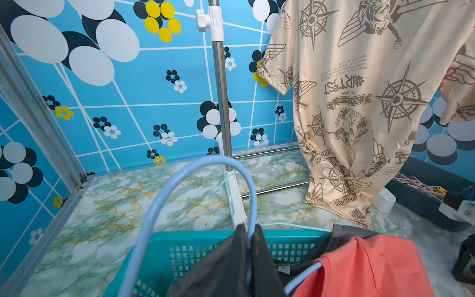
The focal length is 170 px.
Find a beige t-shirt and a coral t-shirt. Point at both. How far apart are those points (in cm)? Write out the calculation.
Beige t-shirt: pixel (363, 56), depth ~ 36.4 cm
Coral t-shirt: pixel (376, 266), depth ~ 20.6 cm
Gap across the image ~ 33.3 cm
Depth gap = 36.4 - 20.6 = 15.8 cm
Total distance = sqrt(gap across the image**2 + depth gap**2) = sqrt(33.3**2 + 15.8**2) = 36.9 cm
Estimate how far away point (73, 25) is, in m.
0.394
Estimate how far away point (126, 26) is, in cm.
42.5
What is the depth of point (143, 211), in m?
0.428
